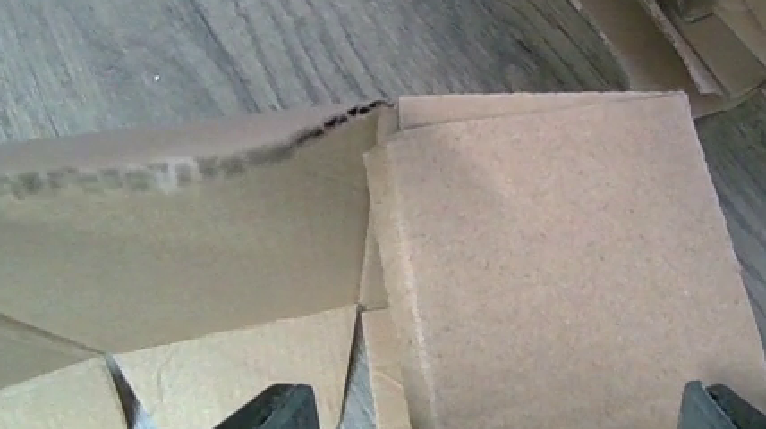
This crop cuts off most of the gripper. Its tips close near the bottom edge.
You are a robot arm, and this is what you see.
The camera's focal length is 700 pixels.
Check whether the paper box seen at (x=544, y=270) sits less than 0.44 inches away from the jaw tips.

No

